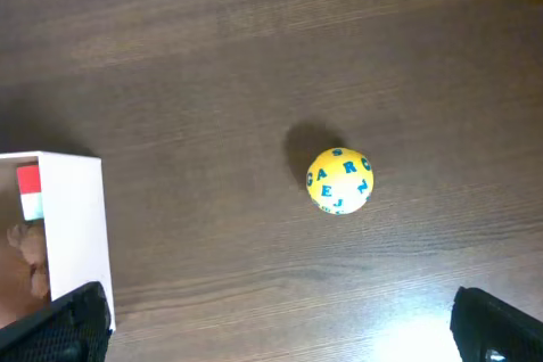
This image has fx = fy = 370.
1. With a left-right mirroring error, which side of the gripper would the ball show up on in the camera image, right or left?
Left.
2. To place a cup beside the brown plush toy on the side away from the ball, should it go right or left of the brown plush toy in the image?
Left.
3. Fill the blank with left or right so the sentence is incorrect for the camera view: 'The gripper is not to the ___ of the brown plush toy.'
Right.
